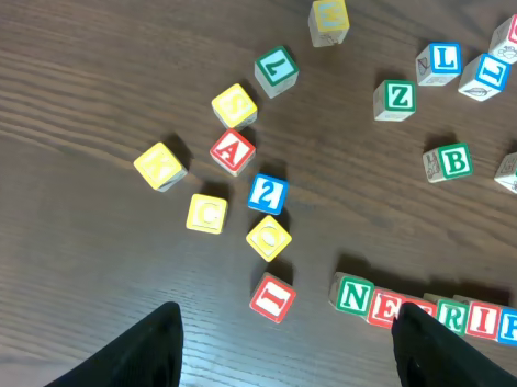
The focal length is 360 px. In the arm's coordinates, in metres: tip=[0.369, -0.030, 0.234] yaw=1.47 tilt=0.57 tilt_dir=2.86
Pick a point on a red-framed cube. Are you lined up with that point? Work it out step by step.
Red-framed cube: at (233, 151)
Going straight down, the gripper lands at: (254, 260)
Error right in the image ≈ -0.021 m
Error up in the image ≈ 0.094 m
Image right, in the arm's axes = (cos(yaw), sin(yaw)) = (cos(1.47), sin(1.47)) = (0.101, 0.995)
Image up, in the arm's axes = (-sin(yaw), cos(yaw)) = (-0.995, 0.101)
Move = error right × image right + error up × image up = -0.021 × (0.101, 0.995) + 0.094 × (-0.995, 0.101) = (-0.096, -0.011) m
Goal = tip + move = (0.369, -0.030) + (-0.096, -0.011) = (0.273, -0.041) m
Length of the move = √((-0.096)² + (-0.011)²) = 0.097 m
Lined up (within 0.02 m)? 0.097 ≥ 0.02, so no
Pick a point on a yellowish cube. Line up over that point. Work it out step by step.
Yellowish cube: at (163, 170)
Going straight down, the gripper lands at: (254, 260)
Error right in the image ≈ -0.080 m
Error up in the image ≈ 0.076 m
Image right, in the arm's axes = (cos(yaw), sin(yaw)) = (cos(1.47), sin(1.47)) = (0.101, 0.995)
Image up, in the arm's axes = (-sin(yaw), cos(yaw)) = (-0.995, 0.101)
Move = error right × image right + error up × image up = -0.080 × (0.101, 0.995) + 0.076 × (-0.995, 0.101) = (-0.084, -0.072) m
Goal = tip + move = (0.369, -0.030) + (-0.084, -0.072) = (0.285, -0.102) m
Length of the move = √((-0.084)² + (-0.072)²) = 0.111 m
Lined up before moving (within 0.02 m)? 0.111 ≥ 0.02, so no
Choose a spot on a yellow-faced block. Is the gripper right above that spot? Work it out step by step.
Yellow-faced block: at (269, 239)
Going straight down, the gripper lands at: (254, 260)
Error right in the image ≈ 0.012 m
Error up in the image ≈ 0.019 m
Image right, in the arm's axes = (cos(yaw), sin(yaw)) = (cos(1.47), sin(1.47)) = (0.101, 0.995)
Image up, in the arm's axes = (-sin(yaw), cos(yaw)) = (-0.995, 0.101)
Move = error right × image right + error up × image up = 0.012 × (0.101, 0.995) + 0.019 × (-0.995, 0.101) = (-0.018, 0.014) m
Goal = tip + move = (0.369, -0.030) + (-0.018, 0.014) = (0.351, -0.016) m
Length of the move = √((-0.018)² + 0.014²) = 0.023 m
Lined up (within 0.02 m)? 0.023 ≥ 0.02, so no
